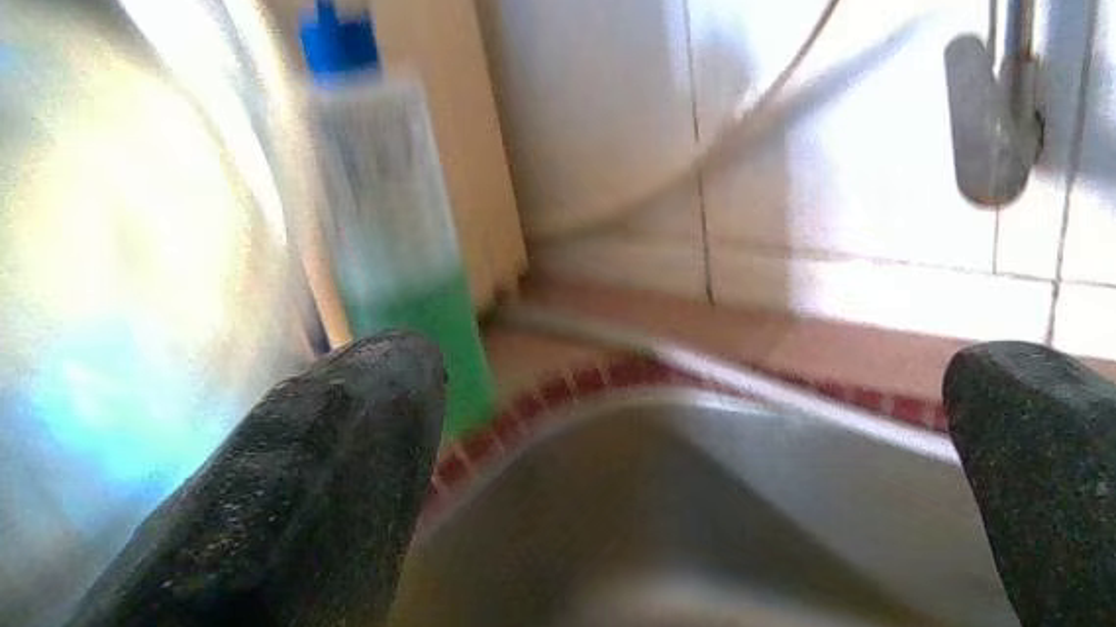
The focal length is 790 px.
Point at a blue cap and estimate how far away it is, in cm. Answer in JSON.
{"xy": [338, 46], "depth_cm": 32.0}
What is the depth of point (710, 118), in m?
0.434
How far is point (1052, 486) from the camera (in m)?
0.075
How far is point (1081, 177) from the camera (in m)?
0.347
